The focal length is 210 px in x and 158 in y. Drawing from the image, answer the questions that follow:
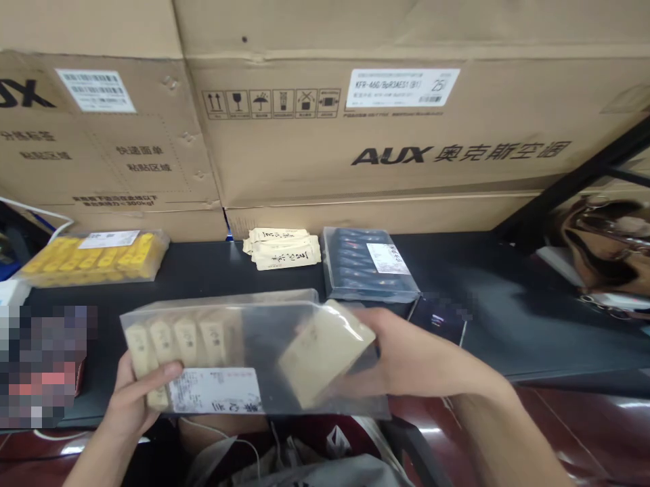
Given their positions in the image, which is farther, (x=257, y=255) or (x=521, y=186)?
(x=521, y=186)

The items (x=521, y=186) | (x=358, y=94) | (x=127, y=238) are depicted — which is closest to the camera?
(x=358, y=94)

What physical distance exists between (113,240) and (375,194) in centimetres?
56.0

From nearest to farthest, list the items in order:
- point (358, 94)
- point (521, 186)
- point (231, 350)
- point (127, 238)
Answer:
point (231, 350) → point (358, 94) → point (127, 238) → point (521, 186)

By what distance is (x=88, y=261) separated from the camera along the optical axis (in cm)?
31.5

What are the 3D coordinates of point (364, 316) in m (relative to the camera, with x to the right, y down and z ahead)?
(0.034, 0.088, 0.205)

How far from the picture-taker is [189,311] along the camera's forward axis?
200 millimetres

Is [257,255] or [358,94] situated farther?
[257,255]

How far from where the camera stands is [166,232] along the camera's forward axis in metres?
0.426

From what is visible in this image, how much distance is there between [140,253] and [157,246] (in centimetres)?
4.3

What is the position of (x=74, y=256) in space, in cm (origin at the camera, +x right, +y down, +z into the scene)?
(-47.6, 3.3, 31.8)

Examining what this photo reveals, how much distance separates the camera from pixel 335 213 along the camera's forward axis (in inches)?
19.89

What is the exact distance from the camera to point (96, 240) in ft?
1.157

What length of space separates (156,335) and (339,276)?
0.940ft

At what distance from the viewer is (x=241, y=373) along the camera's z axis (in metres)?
0.195

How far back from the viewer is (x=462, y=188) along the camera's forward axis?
1.707ft

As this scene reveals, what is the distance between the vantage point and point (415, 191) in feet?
1.612

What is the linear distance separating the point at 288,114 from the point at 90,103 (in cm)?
25.3

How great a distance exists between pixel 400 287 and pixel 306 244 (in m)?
0.196

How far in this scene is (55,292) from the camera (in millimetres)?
316

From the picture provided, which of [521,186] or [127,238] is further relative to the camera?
[521,186]

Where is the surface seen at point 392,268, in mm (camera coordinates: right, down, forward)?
(121, 61, 433)

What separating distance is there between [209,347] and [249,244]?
11.48 inches
